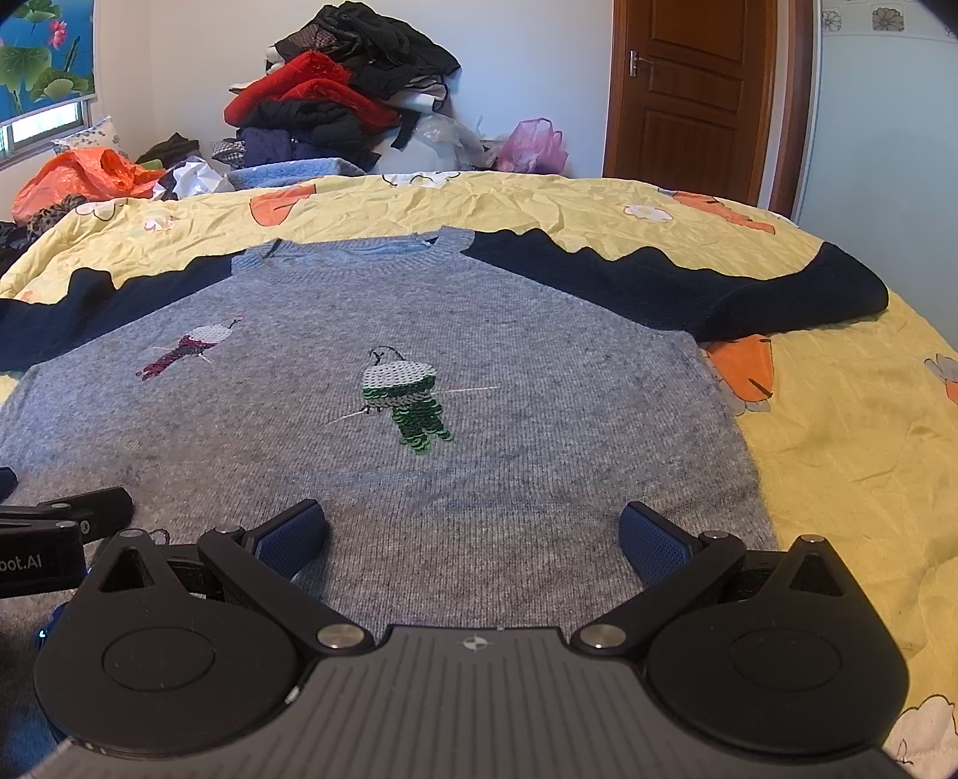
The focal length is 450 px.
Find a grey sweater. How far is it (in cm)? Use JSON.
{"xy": [470, 420], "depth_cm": 18.1}
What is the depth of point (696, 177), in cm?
189.8
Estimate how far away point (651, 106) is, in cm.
170.6
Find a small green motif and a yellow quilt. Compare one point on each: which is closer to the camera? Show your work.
Small green motif: pixel (400, 385), depth ≈ 19.9 cm
Yellow quilt: pixel (853, 444), depth ≈ 16.4 cm
Comparison: 16.4 < 19.9
Closer to the camera: yellow quilt
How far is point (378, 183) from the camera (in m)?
0.524
